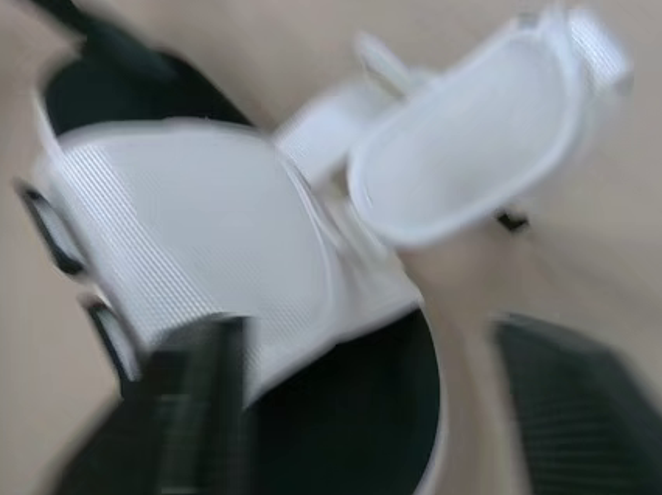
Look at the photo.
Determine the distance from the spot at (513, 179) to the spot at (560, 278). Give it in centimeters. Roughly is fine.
Straight line: 10 centimeters.

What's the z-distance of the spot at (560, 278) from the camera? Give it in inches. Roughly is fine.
That's 10 inches.

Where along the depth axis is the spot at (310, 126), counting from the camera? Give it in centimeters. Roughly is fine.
Maybe 23 centimeters.

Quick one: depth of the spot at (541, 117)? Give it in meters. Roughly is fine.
It's 0.17 meters away.

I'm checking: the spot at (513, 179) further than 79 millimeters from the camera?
yes

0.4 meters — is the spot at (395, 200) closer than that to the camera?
yes

